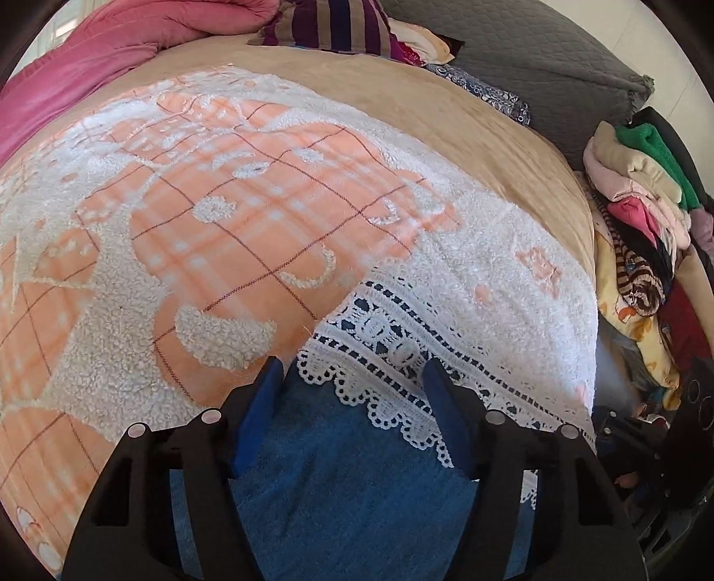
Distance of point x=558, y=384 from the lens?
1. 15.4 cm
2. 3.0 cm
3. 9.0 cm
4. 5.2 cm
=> 1.
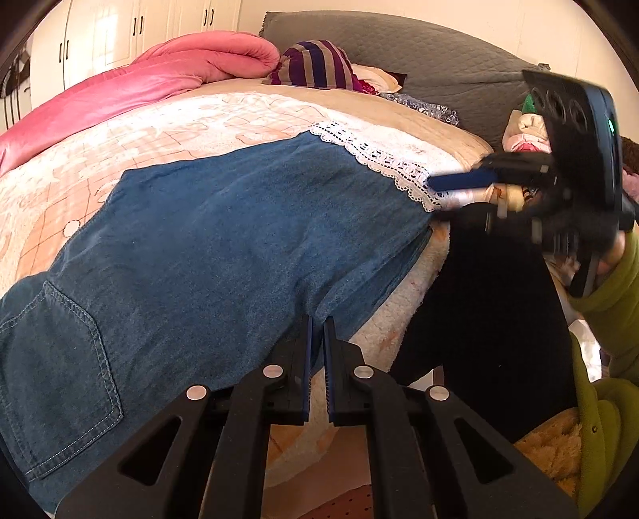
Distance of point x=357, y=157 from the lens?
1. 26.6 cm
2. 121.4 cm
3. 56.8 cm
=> 1.
